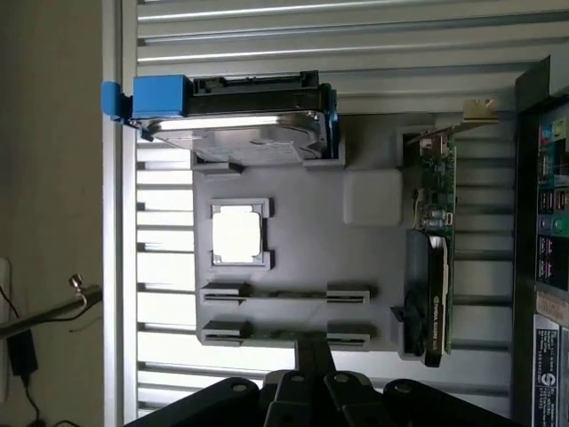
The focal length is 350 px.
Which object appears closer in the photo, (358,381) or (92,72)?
(358,381)

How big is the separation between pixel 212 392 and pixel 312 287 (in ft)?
0.720

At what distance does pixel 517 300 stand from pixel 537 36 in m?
0.220

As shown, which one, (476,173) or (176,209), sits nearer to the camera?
(476,173)

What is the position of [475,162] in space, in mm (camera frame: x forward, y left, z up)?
(303, -167, 48)

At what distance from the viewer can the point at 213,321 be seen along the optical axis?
1.058ft

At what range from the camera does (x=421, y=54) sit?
1.002ft

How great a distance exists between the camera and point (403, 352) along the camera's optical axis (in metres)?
0.266

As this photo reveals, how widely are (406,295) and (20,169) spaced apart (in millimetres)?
1634

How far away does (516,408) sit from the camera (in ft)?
0.940

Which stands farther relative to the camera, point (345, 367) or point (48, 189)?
point (48, 189)

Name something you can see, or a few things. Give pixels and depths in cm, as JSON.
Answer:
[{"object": "CPU", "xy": [238, 233], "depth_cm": 30.7}, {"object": "ram", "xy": [284, 294], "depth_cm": 31.2}, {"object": "card", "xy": [431, 286], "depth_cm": 22.9}, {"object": "hard drive", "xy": [236, 125], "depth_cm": 17.3}]

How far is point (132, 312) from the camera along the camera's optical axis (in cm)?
34.7

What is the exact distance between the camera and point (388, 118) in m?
0.304

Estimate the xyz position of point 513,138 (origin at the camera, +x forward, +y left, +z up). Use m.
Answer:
(0.292, -0.194, 0.067)

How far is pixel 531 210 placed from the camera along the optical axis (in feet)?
0.912

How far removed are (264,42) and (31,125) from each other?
1464 millimetres

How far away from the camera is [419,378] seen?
310 mm
